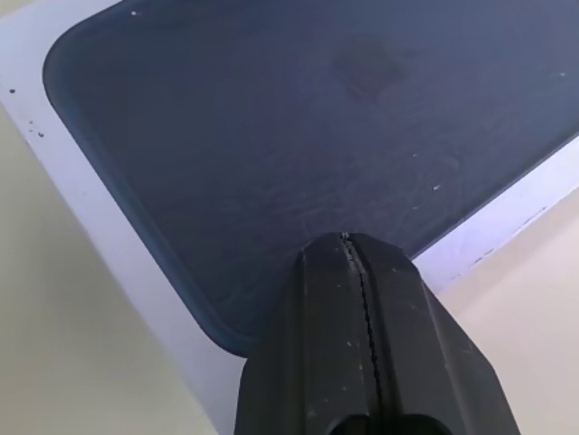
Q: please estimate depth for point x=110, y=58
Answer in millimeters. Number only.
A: 102
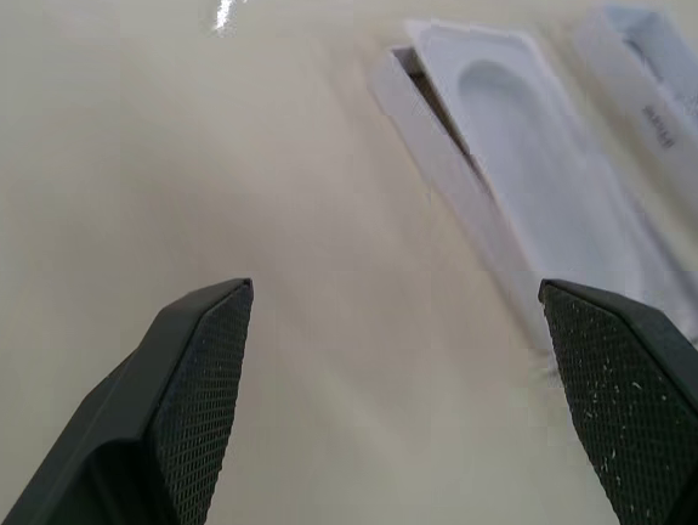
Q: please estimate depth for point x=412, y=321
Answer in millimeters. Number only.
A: 186
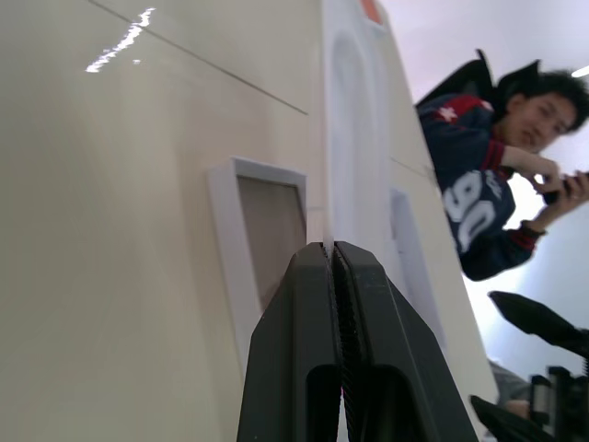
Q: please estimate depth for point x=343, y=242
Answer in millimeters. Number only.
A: 94
